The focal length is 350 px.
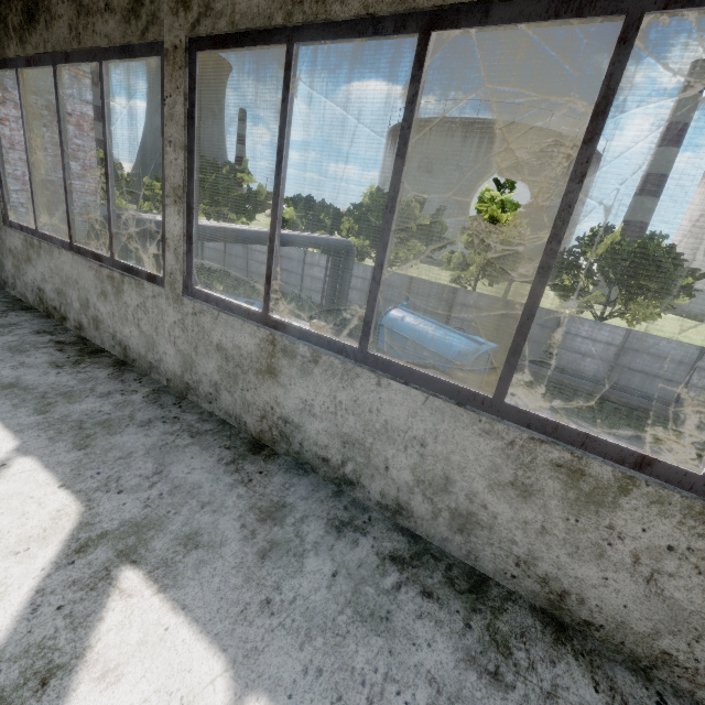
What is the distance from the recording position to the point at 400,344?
1595 centimetres

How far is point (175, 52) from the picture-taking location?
2100 mm

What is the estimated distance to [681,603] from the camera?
136cm

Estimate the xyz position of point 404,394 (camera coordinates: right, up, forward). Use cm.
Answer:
(27, -22, 179)

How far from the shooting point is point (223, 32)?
1.91 m

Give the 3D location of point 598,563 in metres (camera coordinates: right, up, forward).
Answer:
(1.03, -0.89, 1.48)

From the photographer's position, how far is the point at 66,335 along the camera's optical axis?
3.47 metres

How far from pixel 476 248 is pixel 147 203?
3178cm

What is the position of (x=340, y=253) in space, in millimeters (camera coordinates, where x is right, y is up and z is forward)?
(-634, 5406, 19328)

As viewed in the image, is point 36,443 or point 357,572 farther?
point 36,443

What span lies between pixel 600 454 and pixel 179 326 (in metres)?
2.69

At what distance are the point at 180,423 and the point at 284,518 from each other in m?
1.11

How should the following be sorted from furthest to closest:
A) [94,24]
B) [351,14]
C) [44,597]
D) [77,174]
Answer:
[77,174] → [94,24] → [351,14] → [44,597]

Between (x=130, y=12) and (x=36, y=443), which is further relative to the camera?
(x=130, y=12)

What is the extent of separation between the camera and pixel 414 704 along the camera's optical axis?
123cm

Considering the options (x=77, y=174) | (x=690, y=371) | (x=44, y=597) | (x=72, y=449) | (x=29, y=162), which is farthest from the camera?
(x=690, y=371)

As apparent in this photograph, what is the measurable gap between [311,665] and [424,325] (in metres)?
14.7

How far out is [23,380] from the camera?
2625mm

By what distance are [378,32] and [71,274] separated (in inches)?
135

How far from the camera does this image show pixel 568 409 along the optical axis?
634 inches

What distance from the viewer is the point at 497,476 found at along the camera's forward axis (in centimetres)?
163

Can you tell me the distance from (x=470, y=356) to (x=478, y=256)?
16966 millimetres

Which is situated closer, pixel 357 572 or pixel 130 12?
pixel 357 572
